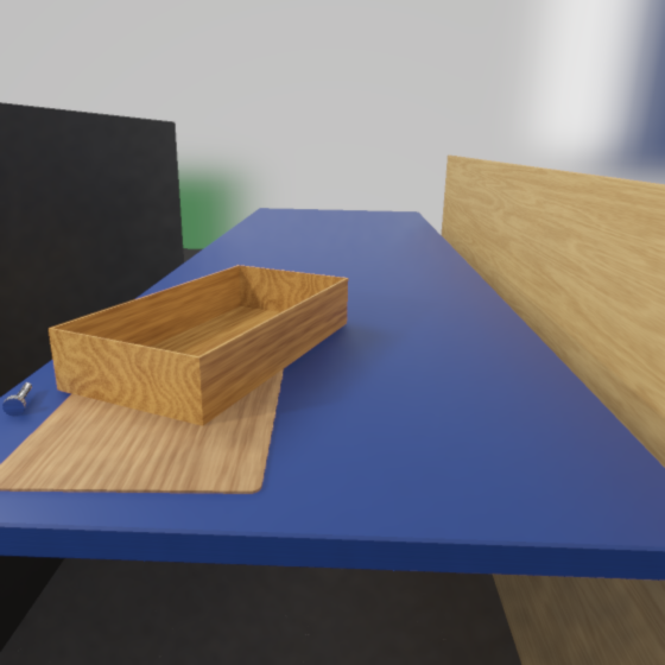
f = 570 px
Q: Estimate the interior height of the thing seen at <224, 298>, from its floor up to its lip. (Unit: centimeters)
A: 6.4
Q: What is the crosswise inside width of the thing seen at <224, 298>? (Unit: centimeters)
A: 17.6
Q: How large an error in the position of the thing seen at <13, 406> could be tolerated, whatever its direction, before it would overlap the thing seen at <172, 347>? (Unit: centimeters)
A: 2.3
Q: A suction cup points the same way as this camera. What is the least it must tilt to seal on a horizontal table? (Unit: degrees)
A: 71
